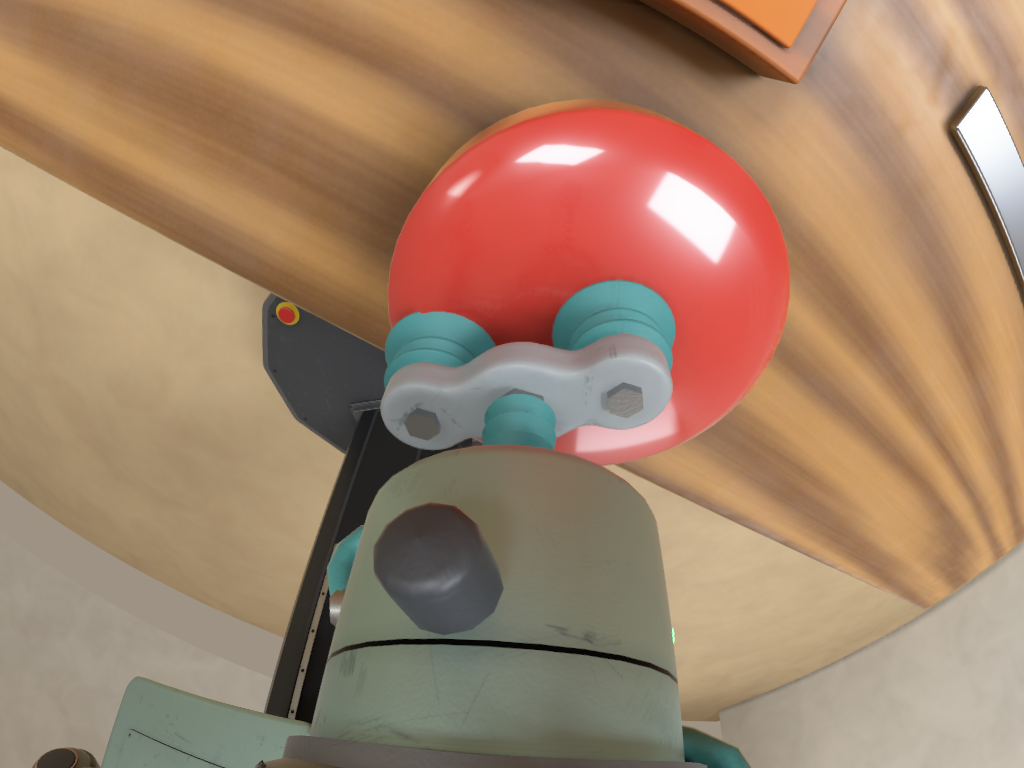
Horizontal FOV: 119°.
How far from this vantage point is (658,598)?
6.0 cm

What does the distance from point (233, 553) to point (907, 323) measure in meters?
2.431

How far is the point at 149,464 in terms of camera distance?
1566mm

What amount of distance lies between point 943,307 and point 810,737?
14.026 feet

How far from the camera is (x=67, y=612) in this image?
261.2 centimetres

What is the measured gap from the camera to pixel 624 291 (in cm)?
11.7

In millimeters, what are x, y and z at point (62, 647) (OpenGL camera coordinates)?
(-3679, -2157, -2400)

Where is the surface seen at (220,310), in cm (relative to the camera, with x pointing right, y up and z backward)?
(-75.8, 19.1, -111.7)

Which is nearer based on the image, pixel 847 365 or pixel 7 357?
pixel 847 365

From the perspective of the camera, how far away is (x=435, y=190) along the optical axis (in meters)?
0.114

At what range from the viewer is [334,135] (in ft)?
0.513

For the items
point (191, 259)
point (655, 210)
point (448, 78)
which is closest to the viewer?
point (655, 210)

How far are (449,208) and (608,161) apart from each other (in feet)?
0.128

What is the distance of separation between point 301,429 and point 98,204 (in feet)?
2.921

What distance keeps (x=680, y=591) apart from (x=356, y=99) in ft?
7.140

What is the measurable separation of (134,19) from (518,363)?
0.209 metres

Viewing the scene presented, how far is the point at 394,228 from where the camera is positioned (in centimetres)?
18.0

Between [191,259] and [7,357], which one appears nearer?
[191,259]

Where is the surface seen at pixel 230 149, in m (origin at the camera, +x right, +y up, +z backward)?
(-0.111, 0.093, -0.157)

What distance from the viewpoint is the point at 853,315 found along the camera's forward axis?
191 millimetres

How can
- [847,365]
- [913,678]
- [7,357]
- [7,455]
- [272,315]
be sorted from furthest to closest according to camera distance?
[913,678] > [7,455] > [7,357] > [272,315] > [847,365]

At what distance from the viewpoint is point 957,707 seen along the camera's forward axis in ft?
5.830
